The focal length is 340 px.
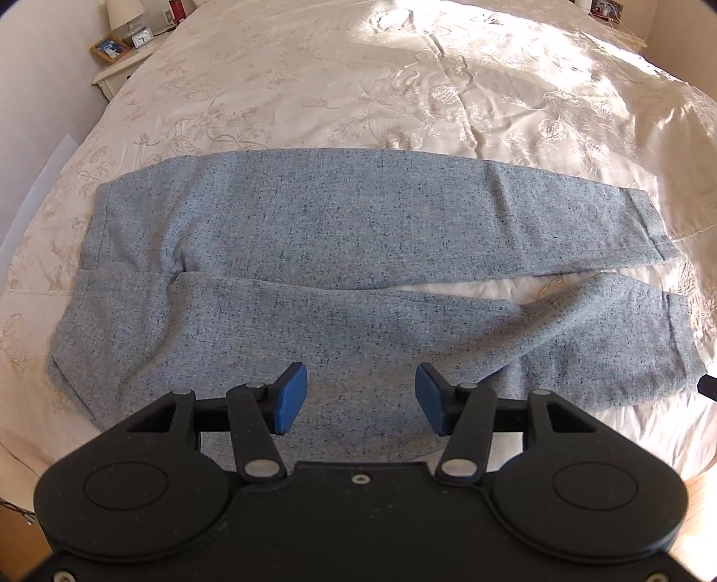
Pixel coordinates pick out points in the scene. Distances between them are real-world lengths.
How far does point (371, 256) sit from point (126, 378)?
0.979 ft

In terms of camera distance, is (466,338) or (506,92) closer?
(466,338)

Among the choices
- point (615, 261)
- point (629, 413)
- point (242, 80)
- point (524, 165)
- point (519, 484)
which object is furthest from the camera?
point (242, 80)

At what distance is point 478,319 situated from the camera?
298mm

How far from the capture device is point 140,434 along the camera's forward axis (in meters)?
0.061

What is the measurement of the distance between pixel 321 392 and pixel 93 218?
440 millimetres

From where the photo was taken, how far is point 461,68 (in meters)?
0.512

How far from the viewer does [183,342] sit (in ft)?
0.947

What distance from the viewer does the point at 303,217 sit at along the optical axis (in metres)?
0.374

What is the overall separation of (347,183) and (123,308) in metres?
0.308

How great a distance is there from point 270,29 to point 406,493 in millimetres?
1057

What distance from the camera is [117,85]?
1.147 m

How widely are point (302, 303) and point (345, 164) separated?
0.195m

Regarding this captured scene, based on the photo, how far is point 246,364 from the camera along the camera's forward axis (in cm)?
29.6

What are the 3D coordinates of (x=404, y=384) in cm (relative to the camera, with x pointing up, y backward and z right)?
(-8.0, -27.5, 3.6)

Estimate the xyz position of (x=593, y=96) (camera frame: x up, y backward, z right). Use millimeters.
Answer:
(399, -474, 472)

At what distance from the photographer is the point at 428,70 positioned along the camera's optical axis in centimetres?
50.9

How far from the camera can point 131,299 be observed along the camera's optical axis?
319 millimetres

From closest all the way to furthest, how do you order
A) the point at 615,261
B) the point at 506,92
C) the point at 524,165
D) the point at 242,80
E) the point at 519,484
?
the point at 519,484 < the point at 615,261 < the point at 524,165 < the point at 506,92 < the point at 242,80

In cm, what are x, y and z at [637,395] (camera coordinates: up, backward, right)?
(-10.7, -24.3, 28.1)

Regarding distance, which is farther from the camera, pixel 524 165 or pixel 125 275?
pixel 524 165

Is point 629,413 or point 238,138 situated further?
point 238,138

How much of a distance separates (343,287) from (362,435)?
0.462 feet
